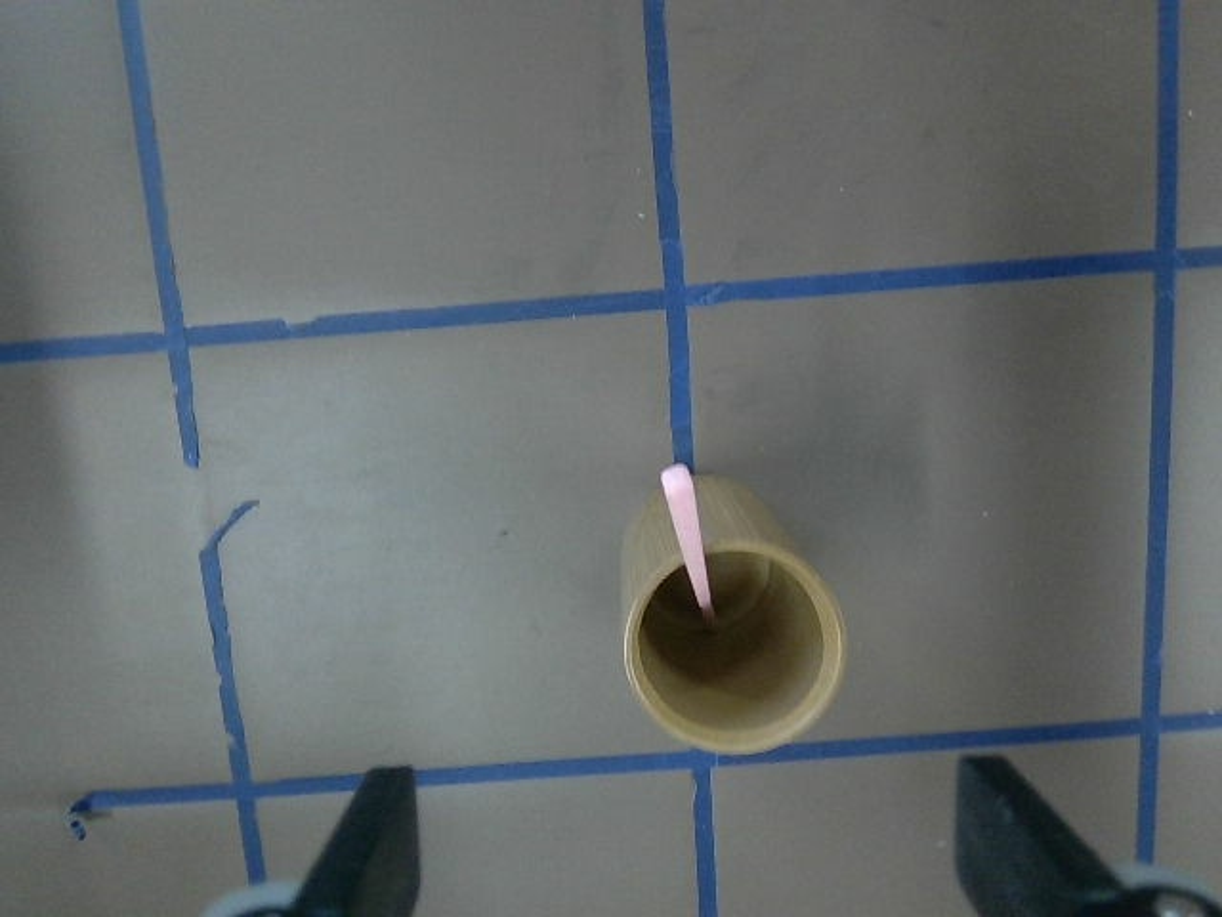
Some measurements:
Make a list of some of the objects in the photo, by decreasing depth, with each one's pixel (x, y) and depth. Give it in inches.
pink stick: [678, 486], 16.2 in
beige cup: [770, 663], 14.8 in

